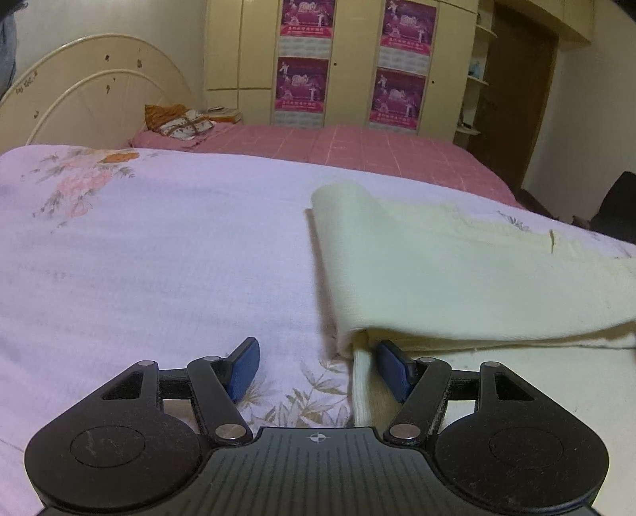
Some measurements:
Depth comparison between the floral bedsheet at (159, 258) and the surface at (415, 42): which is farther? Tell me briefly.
The surface at (415, 42) is more distant.
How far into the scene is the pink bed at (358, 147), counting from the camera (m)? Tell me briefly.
Approximately 1.31 m.
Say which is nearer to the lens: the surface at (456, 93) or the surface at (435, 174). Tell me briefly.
It's the surface at (435, 174).
